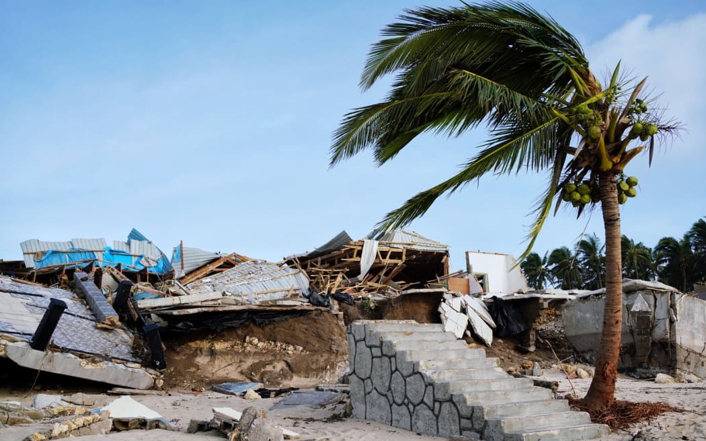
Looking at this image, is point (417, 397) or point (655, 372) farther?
point (655, 372)

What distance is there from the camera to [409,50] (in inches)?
332

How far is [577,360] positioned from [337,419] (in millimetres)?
9437

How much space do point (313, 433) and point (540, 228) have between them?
157 inches

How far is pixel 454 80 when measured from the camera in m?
7.79

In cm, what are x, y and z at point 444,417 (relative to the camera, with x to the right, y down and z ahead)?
(112, 243, 677)

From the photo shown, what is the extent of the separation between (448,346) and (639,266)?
43.6 metres

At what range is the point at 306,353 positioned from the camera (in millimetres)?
14695

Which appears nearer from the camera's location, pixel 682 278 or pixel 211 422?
pixel 211 422

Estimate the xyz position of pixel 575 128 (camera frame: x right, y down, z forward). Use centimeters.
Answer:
(294, -122, 727)

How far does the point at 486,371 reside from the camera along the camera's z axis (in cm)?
763

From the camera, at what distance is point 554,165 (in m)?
7.73

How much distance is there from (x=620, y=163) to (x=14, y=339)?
10975 mm

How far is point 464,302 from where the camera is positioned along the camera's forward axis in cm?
1648

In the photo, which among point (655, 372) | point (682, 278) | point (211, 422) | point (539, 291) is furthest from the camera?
point (682, 278)

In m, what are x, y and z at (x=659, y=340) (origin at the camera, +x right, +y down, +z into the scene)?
(7.37, 2.89, 13.23)

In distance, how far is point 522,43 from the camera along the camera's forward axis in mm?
7977

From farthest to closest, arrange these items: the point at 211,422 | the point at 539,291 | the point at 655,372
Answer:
the point at 539,291 > the point at 655,372 > the point at 211,422

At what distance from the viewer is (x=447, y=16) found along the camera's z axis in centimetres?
807

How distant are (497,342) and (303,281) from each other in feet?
20.6

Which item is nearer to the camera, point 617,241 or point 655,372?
point 617,241

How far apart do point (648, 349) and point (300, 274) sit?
32.9 ft

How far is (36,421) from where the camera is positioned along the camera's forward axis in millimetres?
7930
